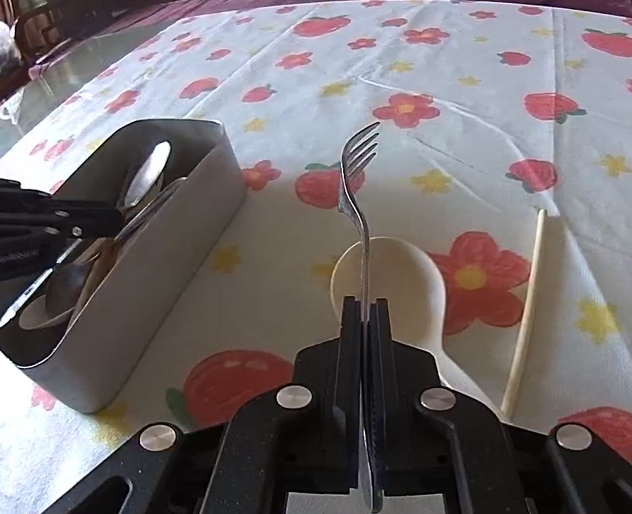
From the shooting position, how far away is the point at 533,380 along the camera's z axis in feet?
0.585

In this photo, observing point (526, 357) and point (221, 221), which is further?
point (221, 221)

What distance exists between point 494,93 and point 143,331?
331 mm

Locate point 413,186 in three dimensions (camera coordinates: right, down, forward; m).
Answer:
(0.065, -0.047, 0.282)

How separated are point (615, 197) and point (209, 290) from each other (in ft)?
0.874

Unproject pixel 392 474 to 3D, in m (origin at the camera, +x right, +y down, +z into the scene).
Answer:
(0.013, 0.039, 0.070)

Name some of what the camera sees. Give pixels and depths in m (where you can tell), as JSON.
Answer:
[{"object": "white plastic spoon", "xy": [387, 285], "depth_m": 0.216}, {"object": "pale chopstick", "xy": [528, 309], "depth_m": 0.201}, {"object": "white cloth", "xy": [614, 166], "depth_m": 0.249}, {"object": "box", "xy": [170, 252], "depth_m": 0.247}, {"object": "metal fork", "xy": [348, 203]}]

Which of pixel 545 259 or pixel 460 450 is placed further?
pixel 545 259

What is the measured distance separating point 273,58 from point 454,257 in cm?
36.6

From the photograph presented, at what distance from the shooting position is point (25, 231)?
17.3 centimetres

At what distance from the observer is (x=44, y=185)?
0.414 metres

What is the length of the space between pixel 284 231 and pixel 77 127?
1.314ft

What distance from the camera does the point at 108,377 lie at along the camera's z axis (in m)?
0.215

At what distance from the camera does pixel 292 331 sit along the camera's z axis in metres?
0.229

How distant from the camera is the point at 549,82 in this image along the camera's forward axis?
33.4cm

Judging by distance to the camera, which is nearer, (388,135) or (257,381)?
(257,381)

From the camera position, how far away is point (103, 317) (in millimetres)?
208

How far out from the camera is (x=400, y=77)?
1.271 ft
